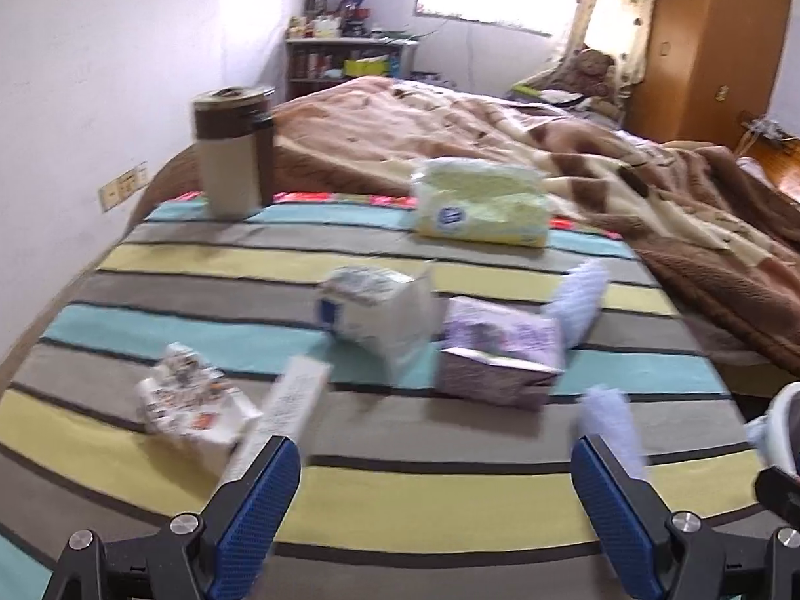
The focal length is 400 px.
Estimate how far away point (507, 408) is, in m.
0.241
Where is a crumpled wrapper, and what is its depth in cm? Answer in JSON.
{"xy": [193, 395], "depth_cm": 18.1}
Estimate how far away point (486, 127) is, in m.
1.013
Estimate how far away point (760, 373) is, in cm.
56.2
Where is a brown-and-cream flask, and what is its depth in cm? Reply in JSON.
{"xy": [233, 153], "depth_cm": 31.4}
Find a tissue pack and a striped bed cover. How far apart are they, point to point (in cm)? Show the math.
Tissue pack: at (482, 199), depth ≈ 38.5 cm
Striped bed cover: at (442, 500), depth ≈ 19.0 cm
Offset across the image ≈ 22.0 cm
Depth offset = 38.5 − 19.0 = 19.5 cm
Total distance = √(offset across the image² + depth offset²) = √(22.0² + 19.5²) = 29.4 cm
